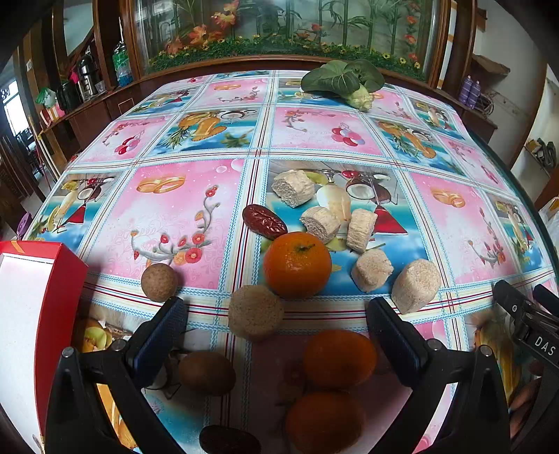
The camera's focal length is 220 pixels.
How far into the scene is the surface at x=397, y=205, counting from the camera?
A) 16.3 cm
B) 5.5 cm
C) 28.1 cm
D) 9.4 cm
A)
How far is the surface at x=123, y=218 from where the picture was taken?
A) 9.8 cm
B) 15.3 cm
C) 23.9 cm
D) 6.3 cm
B)
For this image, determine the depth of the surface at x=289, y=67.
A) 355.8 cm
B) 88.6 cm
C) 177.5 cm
B)
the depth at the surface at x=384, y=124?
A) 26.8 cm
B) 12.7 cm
A)
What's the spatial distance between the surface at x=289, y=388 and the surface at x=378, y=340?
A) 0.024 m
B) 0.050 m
B)
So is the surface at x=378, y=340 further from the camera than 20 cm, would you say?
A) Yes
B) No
B)
